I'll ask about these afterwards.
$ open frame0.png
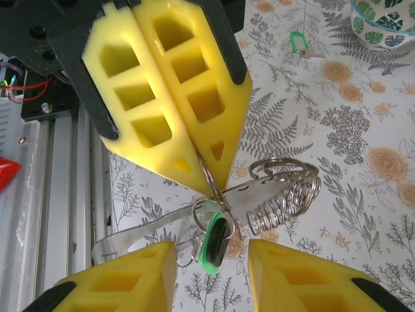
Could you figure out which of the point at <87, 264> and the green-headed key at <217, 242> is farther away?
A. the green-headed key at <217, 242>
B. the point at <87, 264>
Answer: B
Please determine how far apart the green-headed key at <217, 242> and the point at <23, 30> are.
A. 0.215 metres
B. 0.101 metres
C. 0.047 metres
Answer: B
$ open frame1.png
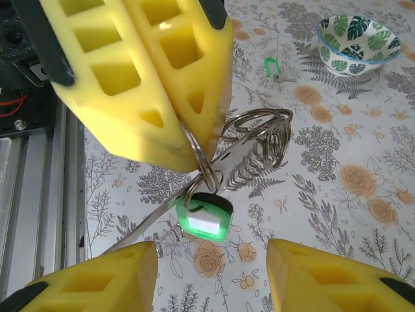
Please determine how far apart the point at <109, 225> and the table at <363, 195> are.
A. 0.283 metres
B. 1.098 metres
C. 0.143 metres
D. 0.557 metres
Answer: A
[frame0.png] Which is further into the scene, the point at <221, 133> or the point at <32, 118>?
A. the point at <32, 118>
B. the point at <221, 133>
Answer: A
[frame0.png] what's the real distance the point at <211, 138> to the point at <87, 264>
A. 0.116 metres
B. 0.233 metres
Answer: B
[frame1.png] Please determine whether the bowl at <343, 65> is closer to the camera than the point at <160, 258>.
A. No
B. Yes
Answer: A
